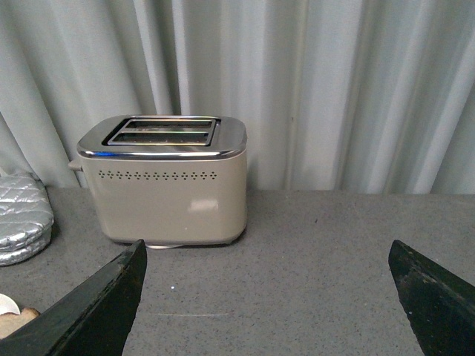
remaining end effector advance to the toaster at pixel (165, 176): 11.2 inches
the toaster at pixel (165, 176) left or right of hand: Left
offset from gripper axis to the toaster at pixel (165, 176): Left by 4.3 inches / down by 5.1 inches
